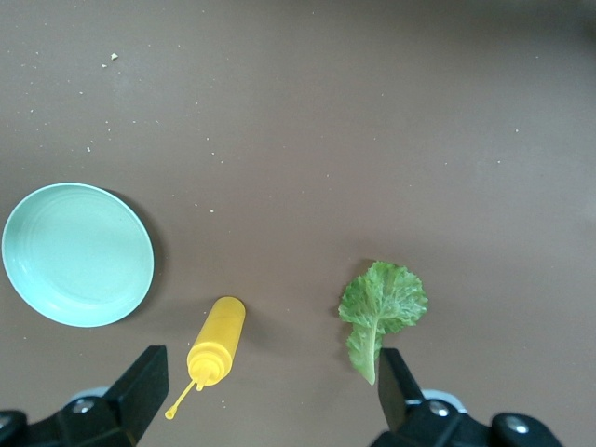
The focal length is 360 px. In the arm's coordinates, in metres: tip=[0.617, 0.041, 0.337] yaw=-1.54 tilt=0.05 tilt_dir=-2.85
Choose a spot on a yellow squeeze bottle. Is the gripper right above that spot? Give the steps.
Yellow squeeze bottle: pixel (209, 358)
Going straight down, the gripper lands at: (287, 228)
Error right in the image: about -0.080 m
Error up in the image: about -0.111 m
Image right, in the arm's axes = (cos(yaw), sin(yaw)) = (cos(-1.54), sin(-1.54)) = (0.031, -1.000)
Image up, in the arm's axes = (-sin(yaw), cos(yaw)) = (1.000, 0.031)
Move = error right * image right + error up * image up = -0.080 * (0.031, -1.000) + (-0.111) * (1.000, 0.031) = (-0.113, 0.077) m
New position = tip + move = (0.617, 0.041) + (-0.113, 0.077) = (0.504, 0.118) m
Length of the move = sqrt((-0.113)^2 + 0.077^2) = 0.137 m
Lined up (within 0.02 m)? 0.137 >= 0.02, so no
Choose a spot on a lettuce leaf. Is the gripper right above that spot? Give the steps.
Lettuce leaf: pixel (386, 300)
Going straight down, the gripper lands at: (287, 228)
Error right in the image: about 0.136 m
Error up in the image: about -0.100 m
Image right, in the arm's axes = (cos(yaw), sin(yaw)) = (cos(-1.54), sin(-1.54)) = (0.031, -1.000)
Image up, in the arm's axes = (-sin(yaw), cos(yaw)) = (1.000, 0.031)
Move = error right * image right + error up * image up = 0.136 * (0.031, -1.000) + (-0.100) * (1.000, 0.031) = (-0.096, -0.139) m
New position = tip + move = (0.617, 0.041) + (-0.096, -0.139) = (0.521, -0.098) m
Length of the move = sqrt((-0.096)^2 + (-0.139)^2) = 0.169 m
Lined up (within 0.02 m)? 0.169 >= 0.02, so no
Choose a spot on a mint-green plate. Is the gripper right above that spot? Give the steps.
Mint-green plate: pixel (77, 251)
Going straight down, the gripper lands at: (287, 228)
Error right in the image: about -0.290 m
Error up in the image: about -0.028 m
Image right, in the arm's axes = (cos(yaw), sin(yaw)) = (cos(-1.54), sin(-1.54)) = (0.031, -1.000)
Image up, in the arm's axes = (-sin(yaw), cos(yaw)) = (1.000, 0.031)
Move = error right * image right + error up * image up = -0.290 * (0.031, -1.000) + (-0.028) * (1.000, 0.031) = (-0.037, 0.289) m
New position = tip + move = (0.617, 0.041) + (-0.037, 0.289) = (0.580, 0.330) m
Length of the move = sqrt((-0.037)^2 + 0.289^2) = 0.291 m
Lined up (within 0.02 m)? 0.291 >= 0.02, so no
